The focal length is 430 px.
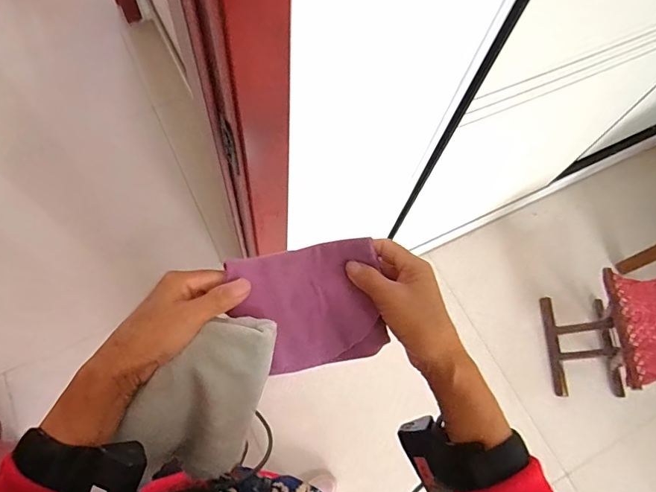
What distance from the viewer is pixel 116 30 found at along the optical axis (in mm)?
1725

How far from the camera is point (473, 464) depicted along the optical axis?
0.323 m

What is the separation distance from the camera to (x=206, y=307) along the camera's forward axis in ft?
1.162

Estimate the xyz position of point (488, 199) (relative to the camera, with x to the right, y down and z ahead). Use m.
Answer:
(0.598, -0.172, 1.637)

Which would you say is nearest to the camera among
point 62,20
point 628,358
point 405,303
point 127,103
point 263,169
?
point 405,303

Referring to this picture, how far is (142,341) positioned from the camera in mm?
329

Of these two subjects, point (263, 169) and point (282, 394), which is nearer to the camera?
point (263, 169)

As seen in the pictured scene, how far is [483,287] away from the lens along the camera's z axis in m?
1.611

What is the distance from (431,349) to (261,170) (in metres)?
0.345

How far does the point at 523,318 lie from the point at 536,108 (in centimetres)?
71.9

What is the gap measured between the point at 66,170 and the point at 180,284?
1.491 meters

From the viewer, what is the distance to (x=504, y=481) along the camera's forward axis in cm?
31.2

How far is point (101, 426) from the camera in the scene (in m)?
0.326

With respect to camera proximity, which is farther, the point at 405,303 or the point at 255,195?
the point at 255,195

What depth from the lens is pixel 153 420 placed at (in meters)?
0.361

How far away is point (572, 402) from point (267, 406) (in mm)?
962

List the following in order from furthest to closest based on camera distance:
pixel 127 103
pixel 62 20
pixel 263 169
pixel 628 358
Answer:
1. pixel 62 20
2. pixel 127 103
3. pixel 628 358
4. pixel 263 169

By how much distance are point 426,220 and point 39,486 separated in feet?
4.703

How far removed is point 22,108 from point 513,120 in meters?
1.860

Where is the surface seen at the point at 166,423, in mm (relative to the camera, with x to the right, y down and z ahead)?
(-138, 153, 366)

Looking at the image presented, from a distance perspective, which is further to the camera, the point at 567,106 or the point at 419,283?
the point at 567,106

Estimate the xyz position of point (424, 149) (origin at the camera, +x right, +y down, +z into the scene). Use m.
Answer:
(0.169, -0.170, 0.766)

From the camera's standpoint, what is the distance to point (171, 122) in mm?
1640
